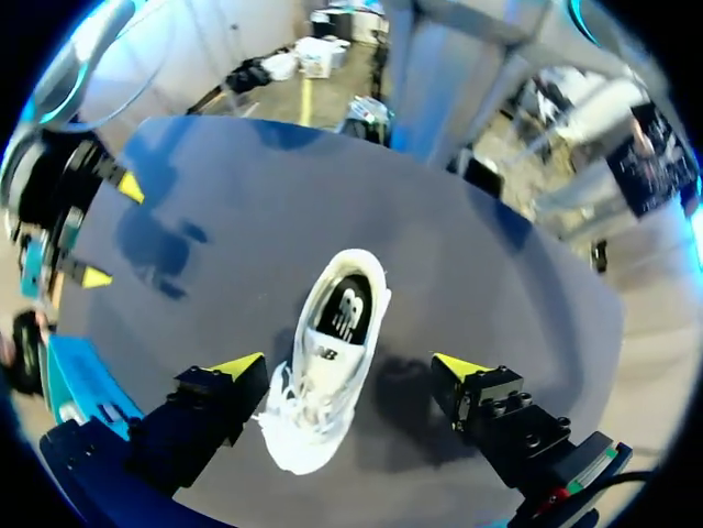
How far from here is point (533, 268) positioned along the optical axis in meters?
0.322

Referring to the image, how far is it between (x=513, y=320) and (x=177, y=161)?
72.8 centimetres

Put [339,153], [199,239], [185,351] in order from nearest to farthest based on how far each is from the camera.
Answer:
[185,351], [199,239], [339,153]

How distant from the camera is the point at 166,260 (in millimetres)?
316

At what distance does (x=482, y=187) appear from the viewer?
86.8 centimetres

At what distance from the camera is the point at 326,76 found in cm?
149.7

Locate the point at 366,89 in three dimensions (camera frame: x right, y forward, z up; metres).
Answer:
(0.136, 1.486, 1.471)

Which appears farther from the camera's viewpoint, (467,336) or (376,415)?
(467,336)

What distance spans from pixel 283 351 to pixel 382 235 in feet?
0.694

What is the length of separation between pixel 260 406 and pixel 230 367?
0.253m

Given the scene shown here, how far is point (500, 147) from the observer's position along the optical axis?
134.4 centimetres

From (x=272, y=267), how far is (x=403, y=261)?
0.184 m

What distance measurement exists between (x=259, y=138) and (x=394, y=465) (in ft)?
2.001

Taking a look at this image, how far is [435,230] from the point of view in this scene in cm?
33.3

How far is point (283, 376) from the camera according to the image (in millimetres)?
238

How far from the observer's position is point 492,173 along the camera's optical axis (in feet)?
2.795

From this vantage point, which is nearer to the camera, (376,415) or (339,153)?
(376,415)

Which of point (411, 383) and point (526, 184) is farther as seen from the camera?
point (526, 184)

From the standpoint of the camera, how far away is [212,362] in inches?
11.01

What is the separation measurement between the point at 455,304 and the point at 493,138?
1816 mm

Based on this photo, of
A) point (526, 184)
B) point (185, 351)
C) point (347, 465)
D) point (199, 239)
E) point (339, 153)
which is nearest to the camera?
point (347, 465)

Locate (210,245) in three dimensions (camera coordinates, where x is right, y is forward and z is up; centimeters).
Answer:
(-22.3, 32.3, 3.8)

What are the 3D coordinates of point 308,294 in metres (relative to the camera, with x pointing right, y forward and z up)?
(-0.056, 0.308, -0.033)
